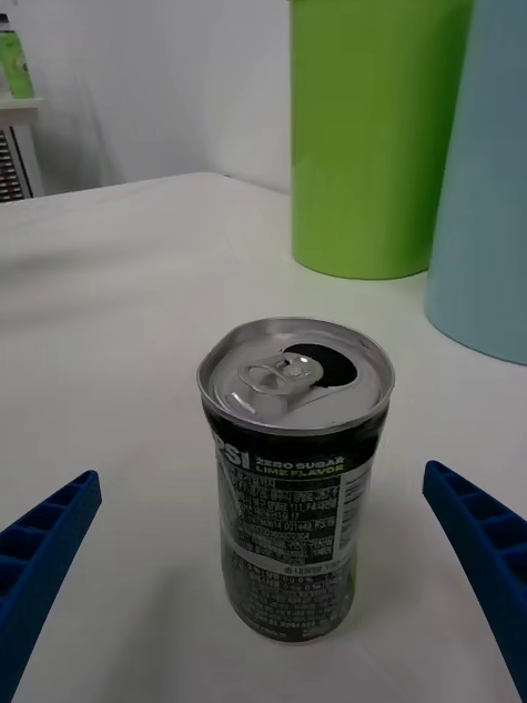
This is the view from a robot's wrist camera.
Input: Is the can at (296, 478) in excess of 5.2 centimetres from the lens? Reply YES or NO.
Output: YES.
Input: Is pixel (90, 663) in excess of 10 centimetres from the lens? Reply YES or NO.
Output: YES.
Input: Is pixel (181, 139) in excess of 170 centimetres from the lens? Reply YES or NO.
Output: NO.
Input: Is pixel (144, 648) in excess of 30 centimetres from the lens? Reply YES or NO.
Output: NO.
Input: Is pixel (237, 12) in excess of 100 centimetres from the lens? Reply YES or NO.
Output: NO.
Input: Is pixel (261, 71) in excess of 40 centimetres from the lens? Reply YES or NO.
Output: YES.
